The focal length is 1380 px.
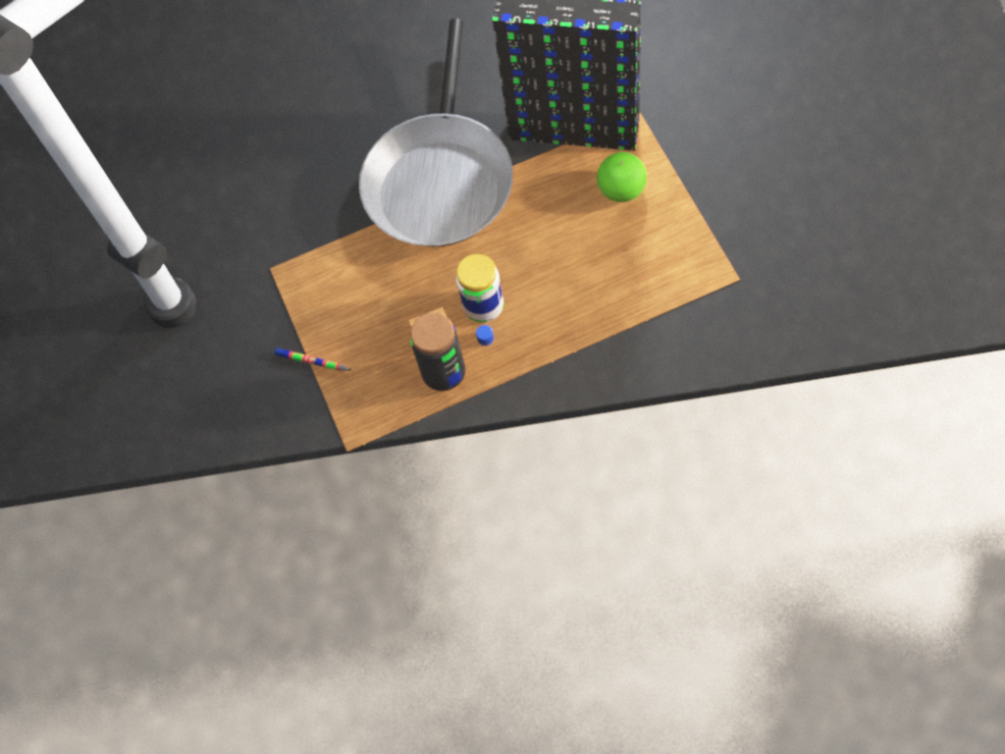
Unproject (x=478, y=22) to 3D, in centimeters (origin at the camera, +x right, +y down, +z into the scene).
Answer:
(-4.0, -59.5, 230.8)

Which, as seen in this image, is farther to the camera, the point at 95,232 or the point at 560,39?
the point at 95,232

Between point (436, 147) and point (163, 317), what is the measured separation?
1.661 ft

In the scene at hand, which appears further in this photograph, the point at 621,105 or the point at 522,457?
the point at 522,457

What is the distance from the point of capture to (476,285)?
1.970m

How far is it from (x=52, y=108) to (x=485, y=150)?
743mm

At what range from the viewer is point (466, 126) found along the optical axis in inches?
85.72

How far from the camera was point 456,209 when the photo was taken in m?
2.151

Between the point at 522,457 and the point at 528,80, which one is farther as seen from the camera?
the point at 522,457

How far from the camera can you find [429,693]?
2736 mm

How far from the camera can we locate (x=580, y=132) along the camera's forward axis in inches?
84.59

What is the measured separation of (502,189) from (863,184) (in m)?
0.554

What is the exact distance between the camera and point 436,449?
9.689 ft

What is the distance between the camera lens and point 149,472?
2.015m

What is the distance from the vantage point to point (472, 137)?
85.95 inches

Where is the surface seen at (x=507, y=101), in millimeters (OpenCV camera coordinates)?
(8, -421, 2106)

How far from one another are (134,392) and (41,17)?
66.3 cm
